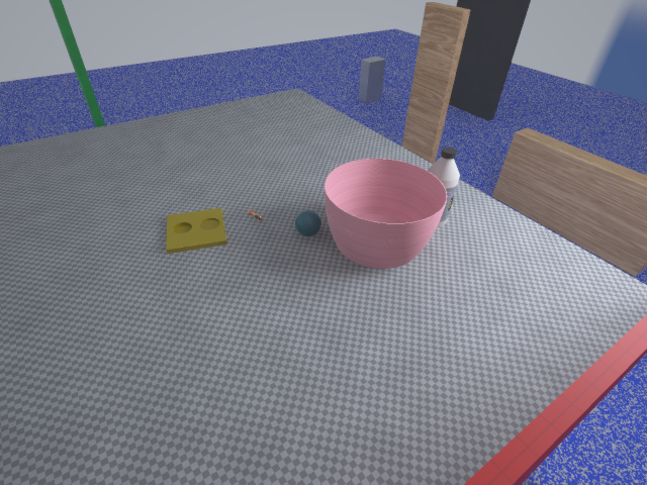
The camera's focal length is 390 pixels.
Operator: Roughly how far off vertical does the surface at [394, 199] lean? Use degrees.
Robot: 16
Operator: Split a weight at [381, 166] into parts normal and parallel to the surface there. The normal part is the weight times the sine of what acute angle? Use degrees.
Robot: 2
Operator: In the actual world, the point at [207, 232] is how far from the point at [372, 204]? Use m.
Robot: 0.378
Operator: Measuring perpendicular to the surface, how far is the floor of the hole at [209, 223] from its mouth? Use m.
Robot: 0.005
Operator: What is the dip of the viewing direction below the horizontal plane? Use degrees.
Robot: 40
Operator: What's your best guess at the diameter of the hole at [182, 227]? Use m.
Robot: 0.041
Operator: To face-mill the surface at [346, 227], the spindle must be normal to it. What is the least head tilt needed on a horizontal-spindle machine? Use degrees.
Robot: 6
